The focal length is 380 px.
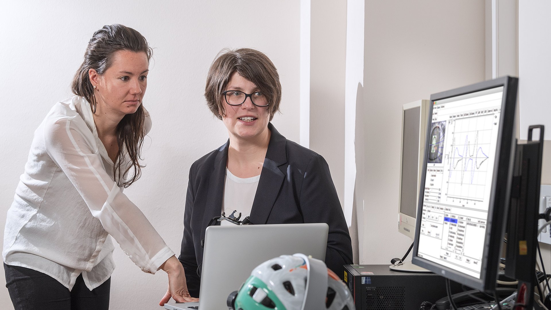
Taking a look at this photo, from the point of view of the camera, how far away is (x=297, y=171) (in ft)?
5.22

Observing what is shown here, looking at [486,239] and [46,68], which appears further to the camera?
[46,68]

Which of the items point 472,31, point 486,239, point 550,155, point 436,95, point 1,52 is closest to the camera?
point 486,239

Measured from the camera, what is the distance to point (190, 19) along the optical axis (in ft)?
7.28

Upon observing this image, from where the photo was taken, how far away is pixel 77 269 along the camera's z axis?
1.50 metres

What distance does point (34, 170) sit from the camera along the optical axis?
1453 mm

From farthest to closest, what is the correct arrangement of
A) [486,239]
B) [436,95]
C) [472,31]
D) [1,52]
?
[1,52] → [472,31] → [436,95] → [486,239]

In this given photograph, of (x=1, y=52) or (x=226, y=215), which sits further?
(x=1, y=52)

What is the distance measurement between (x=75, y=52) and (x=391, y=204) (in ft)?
6.24

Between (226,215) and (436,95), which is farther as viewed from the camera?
(226,215)

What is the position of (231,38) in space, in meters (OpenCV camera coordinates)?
(-0.26, -0.69, 2.24)

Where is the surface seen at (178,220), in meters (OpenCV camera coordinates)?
(-0.56, 0.38, 2.21)

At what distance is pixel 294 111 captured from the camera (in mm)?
2264

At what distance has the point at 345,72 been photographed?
2.10m

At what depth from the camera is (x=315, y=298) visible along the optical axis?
683 millimetres

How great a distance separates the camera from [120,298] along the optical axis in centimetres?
217

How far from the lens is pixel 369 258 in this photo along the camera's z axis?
5.74 feet

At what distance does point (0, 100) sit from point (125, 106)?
1052 millimetres

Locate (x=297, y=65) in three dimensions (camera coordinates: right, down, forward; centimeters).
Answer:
(13, -53, 226)

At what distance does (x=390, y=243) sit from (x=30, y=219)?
1.51m

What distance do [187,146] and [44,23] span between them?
3.45 feet

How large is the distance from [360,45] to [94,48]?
3.82 ft

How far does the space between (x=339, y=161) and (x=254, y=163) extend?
0.60 meters
